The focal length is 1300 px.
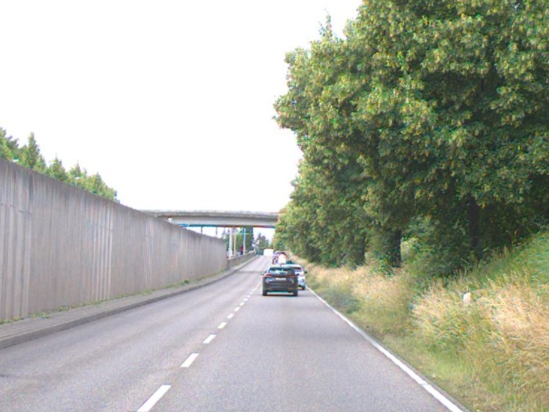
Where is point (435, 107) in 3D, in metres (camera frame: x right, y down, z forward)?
(3.33, -1.93, 26.82)

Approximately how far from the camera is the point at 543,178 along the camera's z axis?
26.7 meters

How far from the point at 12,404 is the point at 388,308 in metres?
21.0

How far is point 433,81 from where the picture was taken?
89.2ft

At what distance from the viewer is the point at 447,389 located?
16.2m

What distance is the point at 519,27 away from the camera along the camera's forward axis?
1034 inches

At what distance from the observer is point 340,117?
2775cm

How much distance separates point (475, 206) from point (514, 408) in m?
15.3

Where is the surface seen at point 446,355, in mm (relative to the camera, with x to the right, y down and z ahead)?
(2741, 2265, 20653)

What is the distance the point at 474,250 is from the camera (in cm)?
2843

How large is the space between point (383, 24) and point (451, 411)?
14876mm

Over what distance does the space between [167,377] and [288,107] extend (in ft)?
40.6

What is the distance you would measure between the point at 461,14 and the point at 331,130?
3675 mm

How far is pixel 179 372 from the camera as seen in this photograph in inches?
725

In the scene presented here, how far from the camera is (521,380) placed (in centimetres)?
1527

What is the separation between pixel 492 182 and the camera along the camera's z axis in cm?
2666

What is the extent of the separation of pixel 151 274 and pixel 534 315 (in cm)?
4519

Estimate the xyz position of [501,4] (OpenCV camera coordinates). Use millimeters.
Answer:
(4588, -3862, 26286)
